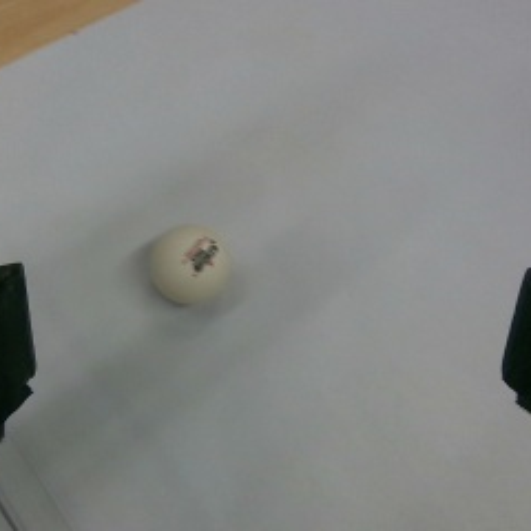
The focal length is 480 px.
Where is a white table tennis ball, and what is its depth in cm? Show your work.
Position in the image: (189, 264)
Opposite edges: (190, 226), (190, 304)
Size in the image = 304 - 226 = 78 px
Real size ≈ 3.7 cm
Depth = focal length × real size / size in the image = 480 × 3.7 / 78 = 22.8 cm
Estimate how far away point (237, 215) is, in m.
0.277
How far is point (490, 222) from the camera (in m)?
0.294
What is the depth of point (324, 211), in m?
0.284
